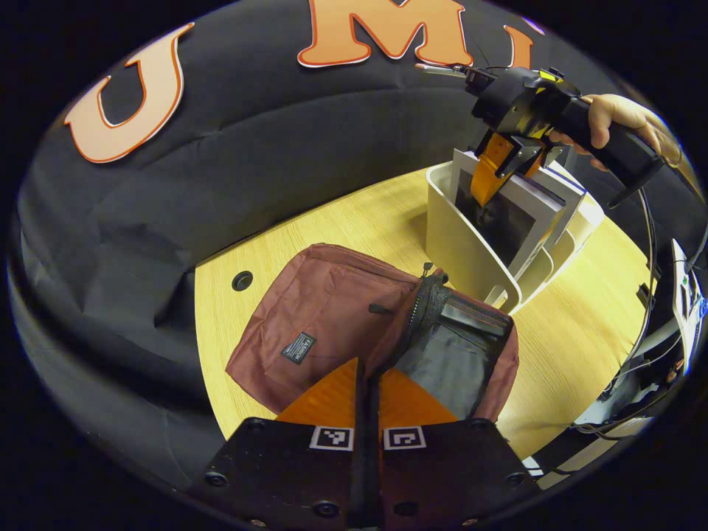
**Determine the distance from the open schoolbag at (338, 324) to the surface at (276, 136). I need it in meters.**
0.352 meters.

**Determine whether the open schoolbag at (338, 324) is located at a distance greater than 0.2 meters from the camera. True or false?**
True.

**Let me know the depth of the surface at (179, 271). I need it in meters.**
0.460 meters.

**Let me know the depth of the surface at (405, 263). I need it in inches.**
15.9 inches.

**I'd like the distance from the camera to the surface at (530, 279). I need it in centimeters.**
26.0 centimeters.

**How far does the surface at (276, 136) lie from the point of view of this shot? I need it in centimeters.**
32.9 centimeters.

